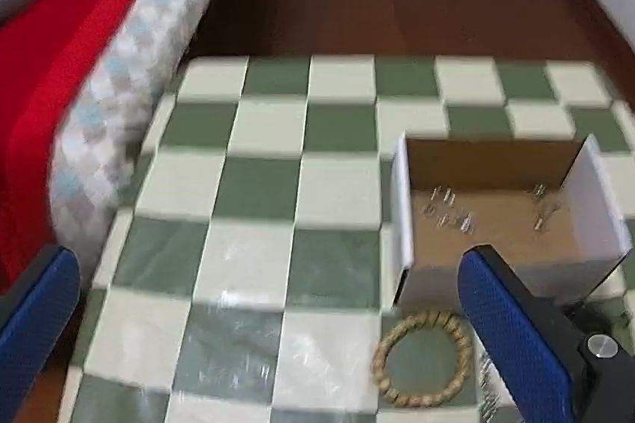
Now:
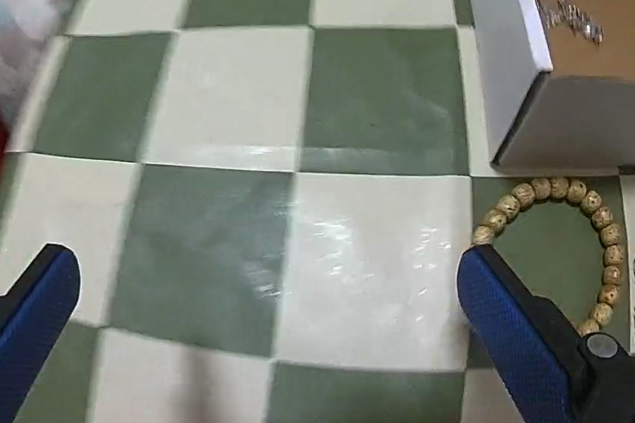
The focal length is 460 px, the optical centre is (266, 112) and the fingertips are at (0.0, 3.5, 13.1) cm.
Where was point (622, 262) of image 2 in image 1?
[470, 356]
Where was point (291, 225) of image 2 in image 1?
[279, 338]
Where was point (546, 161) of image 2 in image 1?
[426, 302]
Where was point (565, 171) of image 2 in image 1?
[437, 307]
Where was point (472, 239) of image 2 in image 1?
[378, 347]
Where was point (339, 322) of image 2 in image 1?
[305, 390]
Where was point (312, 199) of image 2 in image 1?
[291, 324]
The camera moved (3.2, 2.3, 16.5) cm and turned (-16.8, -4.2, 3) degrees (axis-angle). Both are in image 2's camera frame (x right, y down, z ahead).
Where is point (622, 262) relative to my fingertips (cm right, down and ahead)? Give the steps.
Same point in image 1: (470, 356)
Lens distortion: too large to triangulate
Estimated depth: about 14.4 cm
Right of the camera: about 15.1 cm
Down from the camera: about 6.4 cm
From the fingertips = (right, down, depth) - fingertips = (15.1, 6.4, 14.4) - (0.0, 3.5, 13.1) = (15.1, 2.9, 1.3) cm
Would closing now pinch that exact spot? no
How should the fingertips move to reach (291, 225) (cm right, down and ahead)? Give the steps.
Same point in image 1: (279, 338)
Lens distortion: too large to triangulate
Estimated depth: about 18.8 cm
Right of the camera = (x - centre x) * depth / focal length = (291 - 266) * 18.8 / 460 = 1.0 cm
Down from the camera = (y - centre y) * depth / focal length = (225 - 112) * 18.8 / 460 = 4.6 cm
From the fingertips = (right, down, depth) - fingertips = (1.0, 4.6, 18.8) - (0.0, 3.5, 13.1) = (1.0, 1.1, 5.7) cm
Would closing now pinch that exact spot? no
